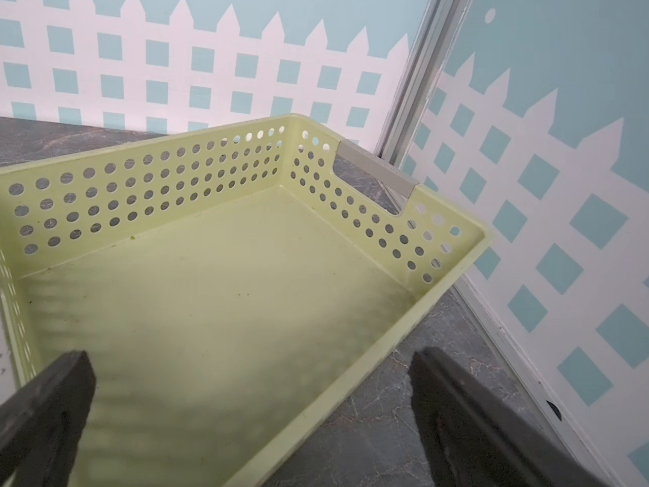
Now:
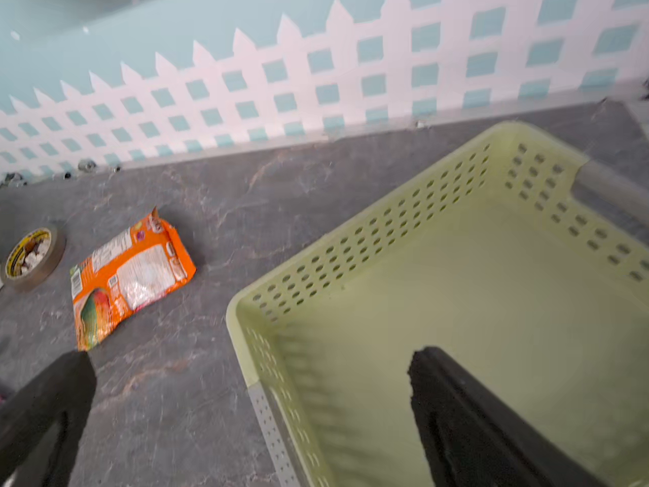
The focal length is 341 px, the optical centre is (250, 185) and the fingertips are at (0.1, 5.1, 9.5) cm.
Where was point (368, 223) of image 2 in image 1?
[159, 155]
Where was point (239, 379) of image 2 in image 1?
out of view
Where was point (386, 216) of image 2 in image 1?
[178, 158]
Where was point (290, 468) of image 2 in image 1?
out of view
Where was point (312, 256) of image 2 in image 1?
[86, 164]
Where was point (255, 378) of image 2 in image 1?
out of view
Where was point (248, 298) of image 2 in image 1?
[1, 181]
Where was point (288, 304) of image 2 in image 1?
[56, 229]
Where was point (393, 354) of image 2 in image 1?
[164, 296]
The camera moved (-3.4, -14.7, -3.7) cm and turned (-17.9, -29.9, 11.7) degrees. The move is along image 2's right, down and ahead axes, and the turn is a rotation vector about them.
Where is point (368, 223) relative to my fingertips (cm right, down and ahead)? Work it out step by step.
Match in image 1: (159, 155)
Lens distortion: small
With the camera's turn undone = (159, 155) rotated by (17.9, 29.9, -11.7) degrees = (325, 41)
Disparity in y = 41 - 223 = -182 px
Pixels from centre = 41 - 185 = -144 px
Depth = (focal length × move down - pixels from centre × move ahead) / disparity = (341 × (-14.7) - (-144) × (-3.7)) / (-182) = (-5012.7 - 532.8) / (-182) = -5545.5 / (-182) = 30.5 cm
Right of the camera ≈ 10.5 cm
Down from the camera ≈ 3.2 cm
From the fingertips = (right, down, depth) - fingertips = (10.5, 3.2, 30.5) - (0.1, 5.1, 9.5) = (10.4, -1.9, 21.0) cm
If I closed now, would that point be between the fingertips? no
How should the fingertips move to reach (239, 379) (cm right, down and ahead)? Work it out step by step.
Match in image 1: out of view, so can't triangulate
Estimated depth ≈ 32.9 cm
Right of the camera ≈ -1.1 cm
Down from the camera ≈ 17.5 cm
From the fingertips = (right, down, depth) - fingertips = (-1.1, 17.5, 32.9) - (0.1, 5.1, 9.5) = (-1.2, 12.4, 23.4) cm
If I closed now, would that point be between the fingertips? no
